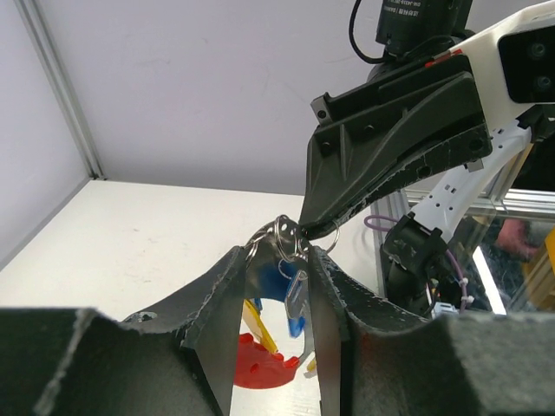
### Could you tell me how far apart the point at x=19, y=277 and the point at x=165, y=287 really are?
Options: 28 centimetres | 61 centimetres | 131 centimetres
28 centimetres

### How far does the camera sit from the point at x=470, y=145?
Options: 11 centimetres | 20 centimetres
20 centimetres

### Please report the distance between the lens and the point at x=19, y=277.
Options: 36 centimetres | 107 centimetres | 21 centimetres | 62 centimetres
62 centimetres

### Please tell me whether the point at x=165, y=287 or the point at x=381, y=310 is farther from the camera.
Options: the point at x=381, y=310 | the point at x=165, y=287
the point at x=165, y=287

